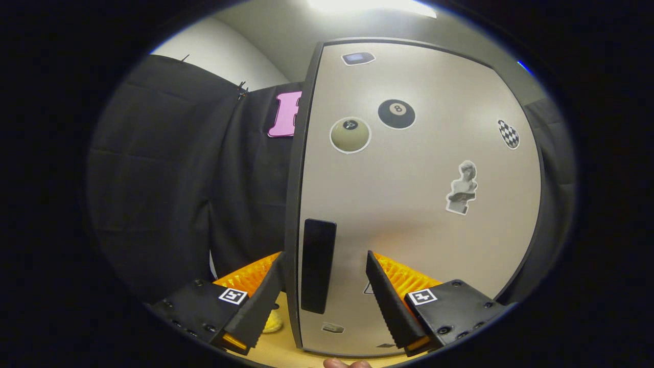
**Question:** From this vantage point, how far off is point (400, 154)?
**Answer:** 154 millimetres

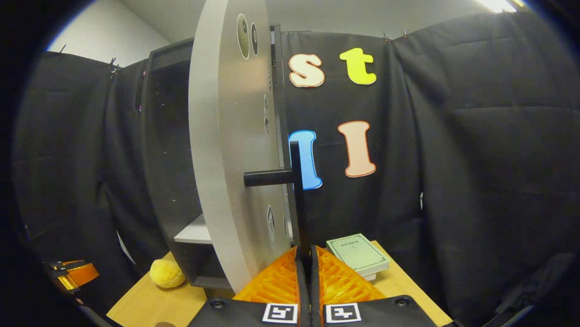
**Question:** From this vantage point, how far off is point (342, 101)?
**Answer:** 925 millimetres

